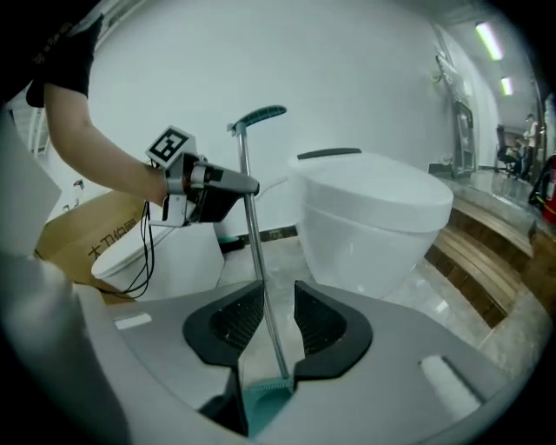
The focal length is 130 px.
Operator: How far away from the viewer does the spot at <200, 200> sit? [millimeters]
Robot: I'd say 207 mm.
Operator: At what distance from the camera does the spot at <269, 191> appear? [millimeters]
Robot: That's 765 mm.
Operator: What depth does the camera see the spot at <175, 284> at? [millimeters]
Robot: About 351 mm.
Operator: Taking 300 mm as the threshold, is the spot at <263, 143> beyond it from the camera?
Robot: Yep.
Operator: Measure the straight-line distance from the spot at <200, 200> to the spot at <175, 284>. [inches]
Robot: Straight line: 14.2 in.
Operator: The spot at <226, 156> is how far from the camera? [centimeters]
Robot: 66.3 cm from the camera.
